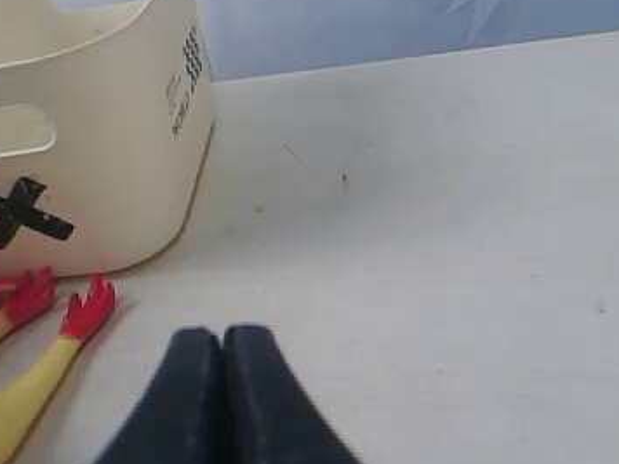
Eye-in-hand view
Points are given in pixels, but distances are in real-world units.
The straight-line distance between the spot at 571,331 and the spot at 110,119 is 244 mm.
The scene depth at the spot at 115,338 is 448 mm.
The photo places the spot at 110,119 at a depth of 438 mm.
